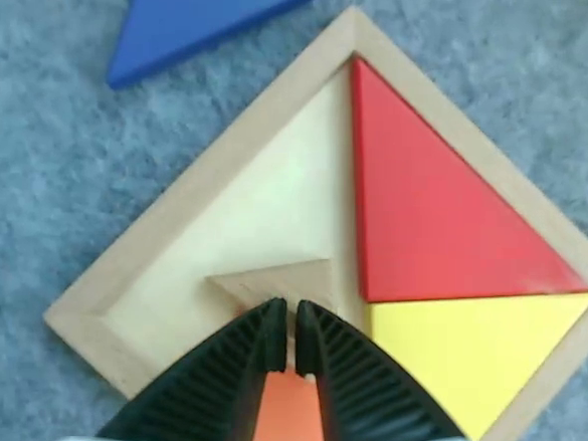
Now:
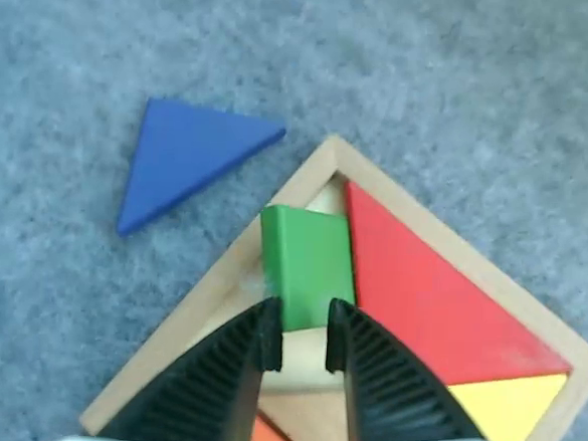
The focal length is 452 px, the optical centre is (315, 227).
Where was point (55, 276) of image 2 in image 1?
[29, 128]
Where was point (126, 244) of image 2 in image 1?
[117, 101]
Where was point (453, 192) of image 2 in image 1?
[500, 94]
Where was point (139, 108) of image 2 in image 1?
out of view
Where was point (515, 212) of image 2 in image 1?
[563, 126]
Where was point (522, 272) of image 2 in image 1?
[561, 194]
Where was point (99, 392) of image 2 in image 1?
[74, 266]
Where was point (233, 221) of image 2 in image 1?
[245, 93]
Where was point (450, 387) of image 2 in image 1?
[470, 303]
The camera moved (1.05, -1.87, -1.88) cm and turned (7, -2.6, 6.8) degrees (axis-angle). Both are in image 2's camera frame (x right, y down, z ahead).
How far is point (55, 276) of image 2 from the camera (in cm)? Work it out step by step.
Same point in image 1: (29, 128)
Lens distortion: small
Without the rotation = (29, 128) rotated by (-7, 2.6, -6.8) degrees = (55, 218)
Disparity in y = 218 − 276 = -58 px
Pixels from centre = 218 − 227 = -9 px
Depth = (focal length × move down − pixels from centre × move ahead) / disparity = (452 × (-1.87) − (-9) × (-1.88)) / (-58) = (-845.24 − 16.92) / (-58) = -862.16 / (-58) = 14.9 cm
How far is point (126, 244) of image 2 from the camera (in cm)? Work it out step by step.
Same point in image 1: (117, 101)
Lens distortion: small
Without the rotation = (117, 101) rotated by (-7, 2.6, -6.8) degrees = (135, 182)
Disparity in y = 182 − 244 = -62 px
Pixels from centre = 182 − 227 = -45 px
Depth = (focal length × move down − pixels from centre × move ahead) / disparity = (452 × (-1.87) − (-45) × (-1.88)) / (-62) = (-845.24 − 84.6) / (-62) = -929.84 / (-62) = 15.0 cm
